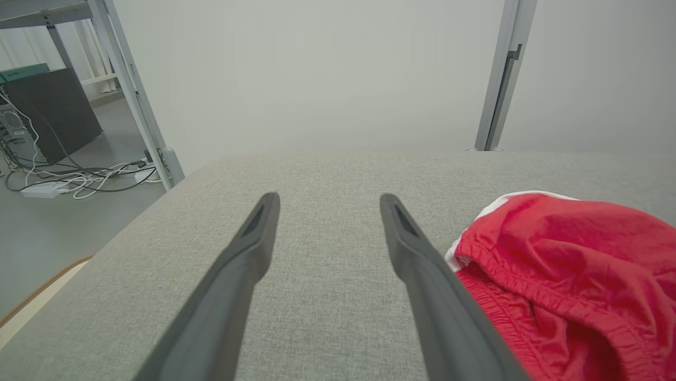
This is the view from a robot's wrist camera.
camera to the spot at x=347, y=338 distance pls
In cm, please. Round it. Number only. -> 20
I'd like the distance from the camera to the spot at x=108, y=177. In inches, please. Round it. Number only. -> 47
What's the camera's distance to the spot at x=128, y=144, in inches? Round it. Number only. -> 60
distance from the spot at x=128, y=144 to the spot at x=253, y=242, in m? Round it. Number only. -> 1.91
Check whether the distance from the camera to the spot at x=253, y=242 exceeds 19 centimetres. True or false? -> false
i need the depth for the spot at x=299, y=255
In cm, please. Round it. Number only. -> 27
